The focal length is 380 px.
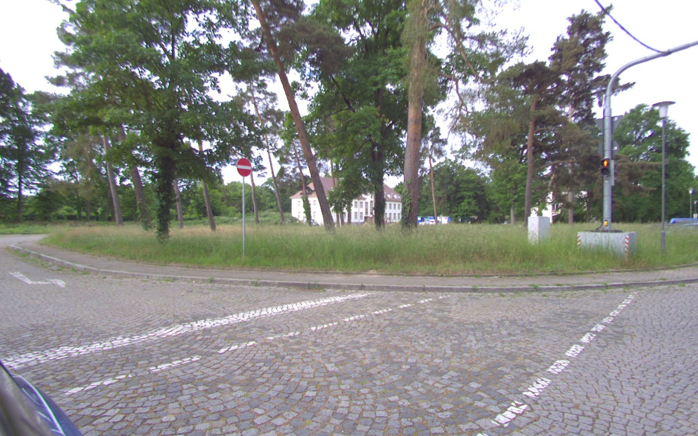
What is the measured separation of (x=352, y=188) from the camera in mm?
22122

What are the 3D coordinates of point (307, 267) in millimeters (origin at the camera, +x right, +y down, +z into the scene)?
(-1163, 1366, 10796)

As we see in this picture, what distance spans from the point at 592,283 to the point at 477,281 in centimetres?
272

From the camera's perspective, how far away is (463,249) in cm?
1108

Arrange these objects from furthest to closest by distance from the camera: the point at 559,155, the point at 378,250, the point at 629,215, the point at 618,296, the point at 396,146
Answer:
the point at 629,215 → the point at 559,155 → the point at 396,146 → the point at 378,250 → the point at 618,296

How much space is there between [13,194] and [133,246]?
70.3 meters

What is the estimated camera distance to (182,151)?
51.0 ft

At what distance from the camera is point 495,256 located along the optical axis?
428 inches

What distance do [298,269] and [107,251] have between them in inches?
384

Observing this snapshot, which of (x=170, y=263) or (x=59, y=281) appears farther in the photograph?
(x=170, y=263)

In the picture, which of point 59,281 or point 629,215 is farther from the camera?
point 629,215

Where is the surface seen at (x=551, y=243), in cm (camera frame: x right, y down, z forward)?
(648, 78, 1222)

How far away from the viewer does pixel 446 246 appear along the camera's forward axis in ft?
37.0

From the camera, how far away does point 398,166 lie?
2484 cm

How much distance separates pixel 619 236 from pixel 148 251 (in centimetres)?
1586

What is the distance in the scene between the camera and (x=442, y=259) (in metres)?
10.9

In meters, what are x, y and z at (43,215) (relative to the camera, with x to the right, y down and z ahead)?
(-58.29, -0.44, 73.17)

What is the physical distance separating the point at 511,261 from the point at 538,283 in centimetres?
165

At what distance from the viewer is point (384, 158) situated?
26.3 m

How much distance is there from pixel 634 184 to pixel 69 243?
33165 millimetres

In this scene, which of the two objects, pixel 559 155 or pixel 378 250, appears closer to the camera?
pixel 378 250

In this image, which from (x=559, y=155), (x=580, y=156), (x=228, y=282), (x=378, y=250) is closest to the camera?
(x=228, y=282)

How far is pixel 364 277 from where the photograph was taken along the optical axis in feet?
33.0
